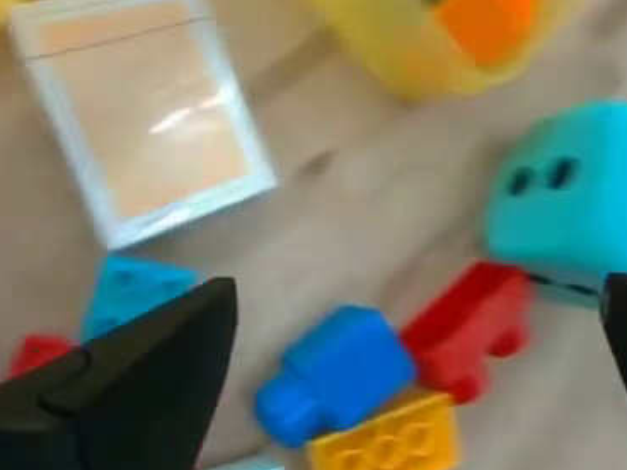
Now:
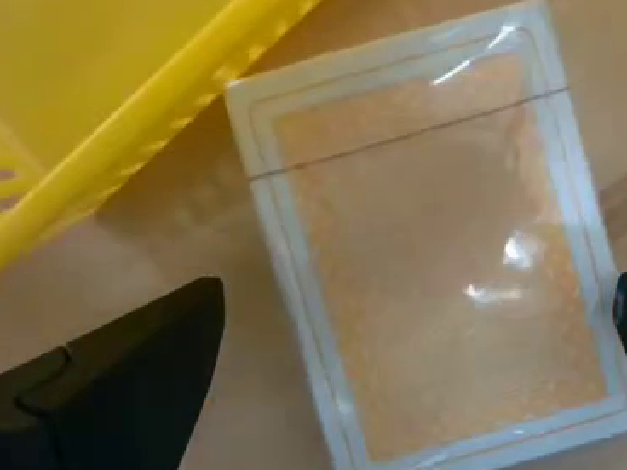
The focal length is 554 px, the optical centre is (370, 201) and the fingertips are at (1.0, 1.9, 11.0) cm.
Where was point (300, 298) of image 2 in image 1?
[68, 128]
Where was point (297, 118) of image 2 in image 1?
[53, 23]
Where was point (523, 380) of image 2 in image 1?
[203, 167]
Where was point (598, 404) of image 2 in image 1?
[246, 176]
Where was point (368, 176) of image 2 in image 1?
[100, 59]
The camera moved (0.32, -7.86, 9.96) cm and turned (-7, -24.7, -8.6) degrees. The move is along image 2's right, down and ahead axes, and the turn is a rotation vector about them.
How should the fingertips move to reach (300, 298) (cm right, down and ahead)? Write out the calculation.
Same point in image 1: (68, 128)
Lens distortion: small
Corrected for the turn = (68, 128) rotated by (7, 24.7, 8.6) degrees = (345, 46)
Shift in y = 46 - 298 = -252 px
Pixels from centre = 46 - 201 = -155 px
Depth = (focal length · move down - pixels from centre · move ahead) / shift = (554 · (-7.86) - (-155) · 9.96) / (-252) = (-4354.44 - (-1543.8)) / (-252) = -2810.64 / (-252) = 11.2 cm
Right of the camera = (x - centre x) · depth / focal length = (300 - 370) · 11.2 / 554 = -1.4 cm
Down from the camera = (y - centre y) · depth / focal length = (298 - 201) · 11.2 / 554 = 2.0 cm
Offset = (right, down, depth) - fingertips = (-1.4, 2.0, 11.2) - (1.0, 1.9, 11.0) = (-2.4, 0.1, 0.2) cm
Between the fingers? maybe
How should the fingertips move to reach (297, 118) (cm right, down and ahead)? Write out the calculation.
Same point in image 1: (53, 23)
Lens distortion: small
Corrected for the turn = (53, 23) rotated by (7, 24.7, 8.6) degrees = (344, -53)
Shift in y = -53 - 118 = -171 px
Pixels from centre = -53 - 201 = -254 px
Depth = (focal length · move down - pixels from centre · move ahead) / shift = (554 · (-7.86) - (-254) · 9.96) / (-171) = (-4354.44 - (-2529.84)) / (-171) = -1824.6 / (-171) = 10.7 cm
Right of the camera = (x - centre x) · depth / focal length = (297 - 370) · 10.7 / 554 = -1.4 cm
Down from the camera = (y - centre y) · depth / focal length = (118 - 201) · 10.7 / 554 = -1.6 cm
Offset = (right, down, depth) - fingertips = (-1.4, -1.6, 10.7) - (1.0, 1.9, 11.0) = (-2.4, -3.5, -0.3) cm
Between the fingers? no
